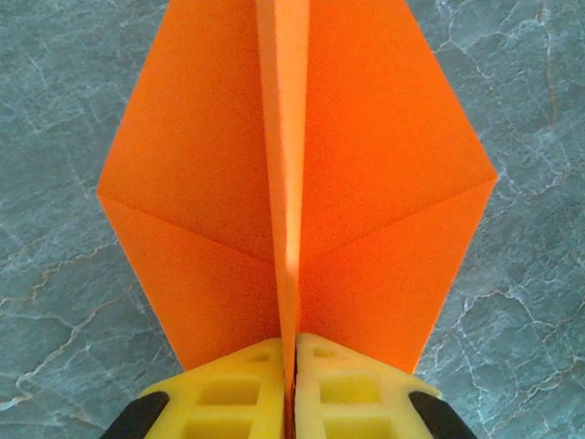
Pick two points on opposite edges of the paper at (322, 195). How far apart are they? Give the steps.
Real span: about 9.8 cm
Edge pixels: (124, 115), (464, 253)
Span in the image = sqrt((464 - 124)^2 + (253 - 115)^2) = 367 px
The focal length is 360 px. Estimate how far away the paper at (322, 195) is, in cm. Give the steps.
Depth = focal length * real span / span in the image = 360 * 9.8 / 367 = 9.6 cm
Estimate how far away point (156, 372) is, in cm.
9.6
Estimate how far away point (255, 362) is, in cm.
7.6
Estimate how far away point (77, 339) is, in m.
0.09
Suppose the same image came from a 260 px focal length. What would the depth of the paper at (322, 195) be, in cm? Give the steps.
Depth = focal length * real span / span in the image = 260 * 9.8 / 367 = 6.9 cm
